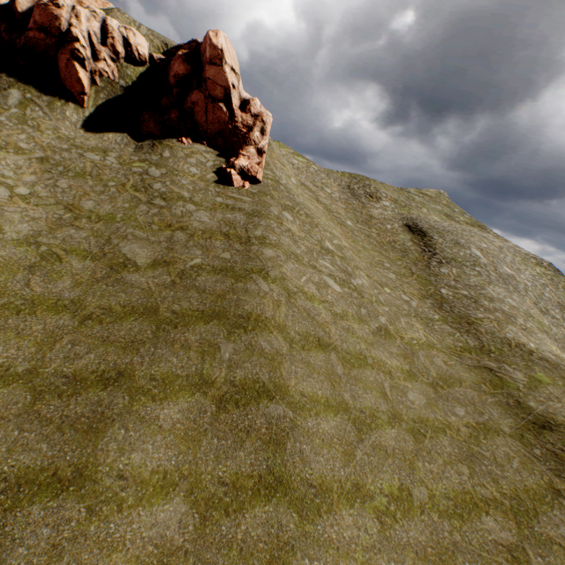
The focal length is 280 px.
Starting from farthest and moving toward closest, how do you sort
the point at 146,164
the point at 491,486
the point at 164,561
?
the point at 146,164
the point at 491,486
the point at 164,561

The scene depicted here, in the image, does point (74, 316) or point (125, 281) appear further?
point (125, 281)

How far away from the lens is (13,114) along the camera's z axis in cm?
1839

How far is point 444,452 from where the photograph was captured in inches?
504

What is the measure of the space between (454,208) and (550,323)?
36.0 m

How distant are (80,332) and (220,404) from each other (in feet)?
21.0

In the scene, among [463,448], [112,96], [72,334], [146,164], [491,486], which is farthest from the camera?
[112,96]

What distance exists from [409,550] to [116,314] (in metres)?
14.0

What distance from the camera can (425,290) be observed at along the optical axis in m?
25.6

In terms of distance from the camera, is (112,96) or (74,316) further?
(112,96)

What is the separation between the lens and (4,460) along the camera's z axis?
8.12 meters

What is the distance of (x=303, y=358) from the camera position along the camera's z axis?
13.4 m

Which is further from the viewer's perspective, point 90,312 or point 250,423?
point 90,312

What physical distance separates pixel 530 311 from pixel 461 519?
86.9 ft

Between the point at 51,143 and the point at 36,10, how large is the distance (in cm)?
980

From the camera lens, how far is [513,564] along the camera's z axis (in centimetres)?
993

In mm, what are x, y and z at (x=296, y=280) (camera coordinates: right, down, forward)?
(817, -132, 16875)

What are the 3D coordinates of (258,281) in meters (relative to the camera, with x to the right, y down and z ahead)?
(-1.30, -0.07, 15.15)

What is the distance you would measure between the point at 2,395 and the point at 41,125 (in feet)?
60.8

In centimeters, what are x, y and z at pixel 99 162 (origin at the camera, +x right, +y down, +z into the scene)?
(-1235, -807, 1905)

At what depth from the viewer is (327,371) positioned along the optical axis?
1363 centimetres

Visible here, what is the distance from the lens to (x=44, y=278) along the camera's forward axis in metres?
12.7

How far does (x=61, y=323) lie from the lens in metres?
11.5
